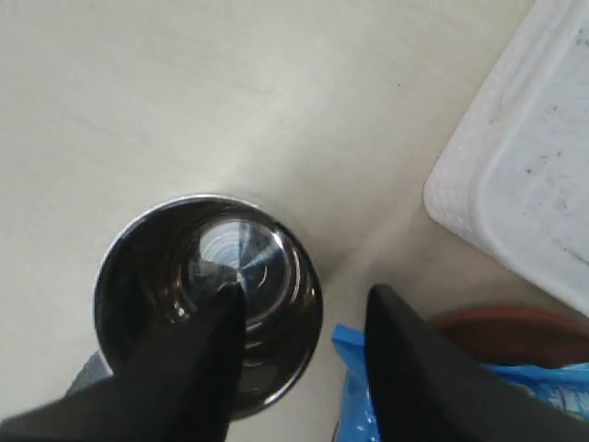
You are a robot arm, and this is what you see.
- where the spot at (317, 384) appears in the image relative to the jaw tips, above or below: below
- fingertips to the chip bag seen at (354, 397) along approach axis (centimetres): 4
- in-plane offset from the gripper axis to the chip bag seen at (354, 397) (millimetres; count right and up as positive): [+23, -63]
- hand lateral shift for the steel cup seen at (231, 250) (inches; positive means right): -1
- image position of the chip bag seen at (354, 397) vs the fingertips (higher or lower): lower
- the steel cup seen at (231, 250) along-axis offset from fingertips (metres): 0.07
